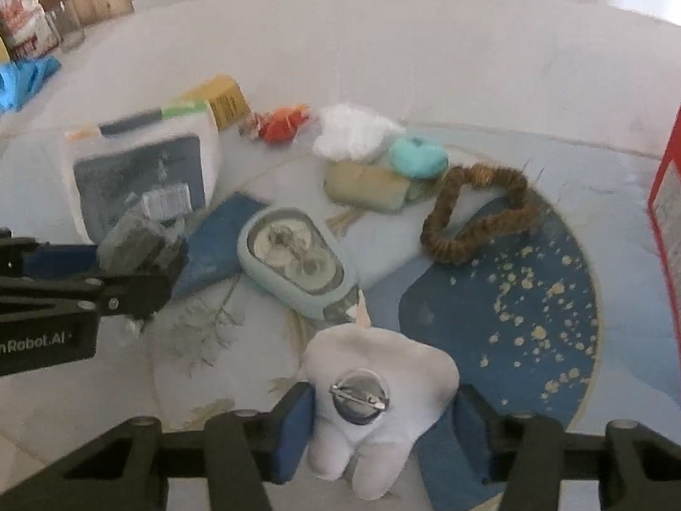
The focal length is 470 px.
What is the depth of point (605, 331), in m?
0.207
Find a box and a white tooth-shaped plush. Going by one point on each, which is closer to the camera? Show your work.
Box: pixel (219, 91), depth ≈ 30.9 cm
White tooth-shaped plush: pixel (419, 376), depth ≈ 12.7 cm
Compare the depths: 12.7 < 30.9
Closer: white tooth-shaped plush
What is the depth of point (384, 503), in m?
0.178
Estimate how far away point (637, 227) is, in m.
0.241
